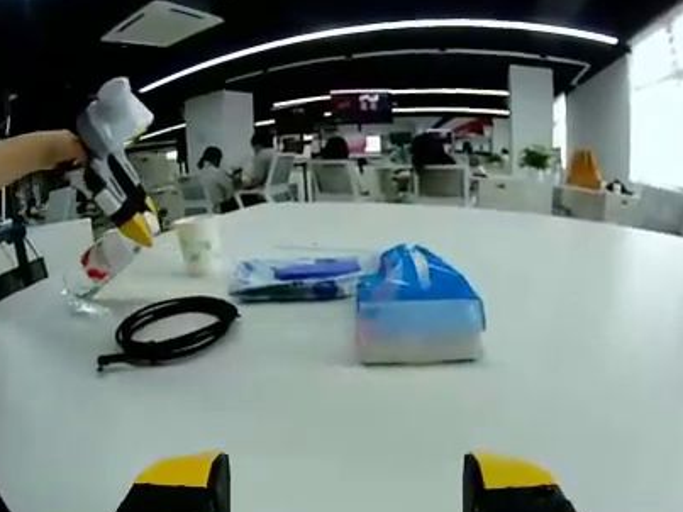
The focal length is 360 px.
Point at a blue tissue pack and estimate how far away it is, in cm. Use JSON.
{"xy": [421, 316], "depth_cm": 27.4}
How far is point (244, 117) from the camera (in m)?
5.208
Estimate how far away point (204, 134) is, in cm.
509.3
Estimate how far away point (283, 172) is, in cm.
313.4
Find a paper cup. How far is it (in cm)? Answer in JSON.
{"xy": [199, 233], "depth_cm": 51.2}
